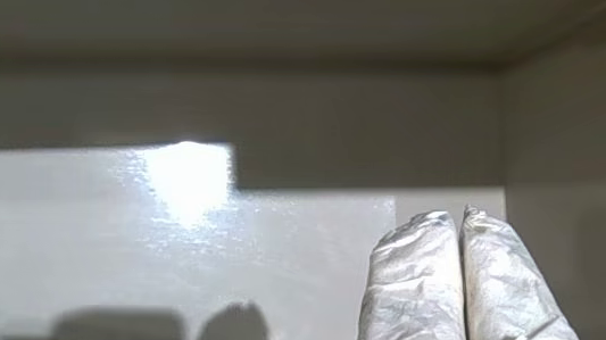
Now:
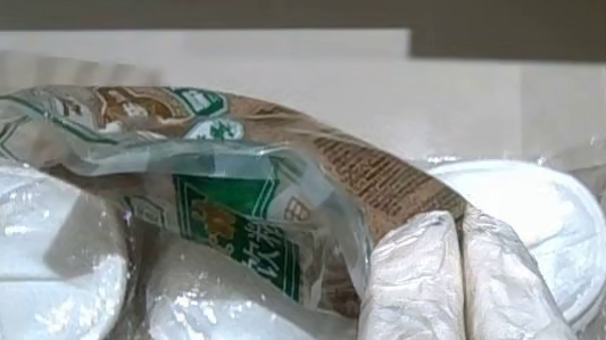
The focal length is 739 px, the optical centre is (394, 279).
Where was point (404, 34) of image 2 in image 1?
[224, 155]
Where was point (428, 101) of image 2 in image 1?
[270, 262]
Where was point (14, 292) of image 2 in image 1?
out of view
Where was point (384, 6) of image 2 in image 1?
[186, 104]
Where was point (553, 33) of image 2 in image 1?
[438, 144]
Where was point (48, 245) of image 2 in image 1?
out of view
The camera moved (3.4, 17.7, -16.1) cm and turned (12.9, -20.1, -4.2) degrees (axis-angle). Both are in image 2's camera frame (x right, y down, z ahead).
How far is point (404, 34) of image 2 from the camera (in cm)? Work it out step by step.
In image 1: (224, 155)
Lens distortion: small
Without the rotation = (224, 155) rotated by (-12.9, 20.1, 4.2) degrees = (491, 323)
Disparity in y = 323 - 34 = 289 px
Pixels from centre = 323 - 279 = 44 px
Depth = (focal length · move down - pixels from centre · move ahead) / disparity = (739 · 17.7 - 44 · (-16.1)) / 289 = (13080.3 - (-708.4)) / 289 = 13788.7 / 289 = 47.7 cm
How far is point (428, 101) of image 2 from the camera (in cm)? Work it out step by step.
In image 1: (270, 262)
Lens distortion: small
Without the rotation = (270, 262) rotated by (-12.9, 20.1, 4.2) degrees = (528, 433)
Disparity in y = 433 - 101 = 332 px
Pixels from centre = 433 - 279 = 154 px
Depth = (focal length · move down - pixels from centre · move ahead) / disparity = (739 · 17.7 - 154 · (-16.1)) / 332 = (13080.3 - (-2479.4)) / 332 = 15559.7 / 332 = 46.9 cm
